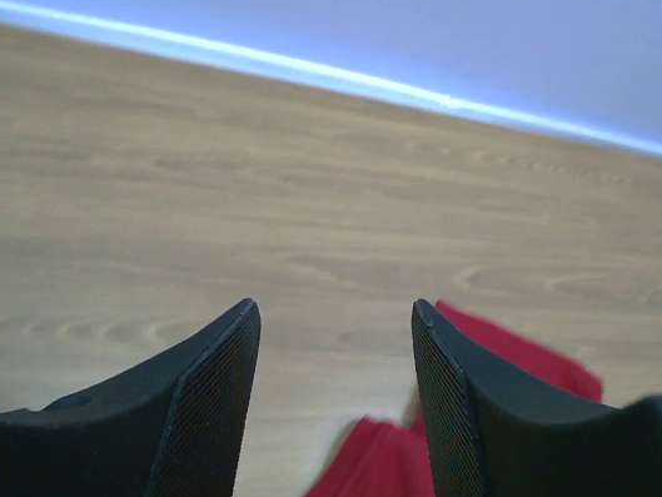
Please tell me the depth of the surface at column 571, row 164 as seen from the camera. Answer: About 640 mm from the camera.
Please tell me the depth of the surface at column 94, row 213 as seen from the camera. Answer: About 429 mm from the camera.
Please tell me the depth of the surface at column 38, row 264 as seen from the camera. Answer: About 396 mm from the camera.
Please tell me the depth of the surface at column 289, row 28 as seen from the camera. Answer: About 552 mm from the camera.
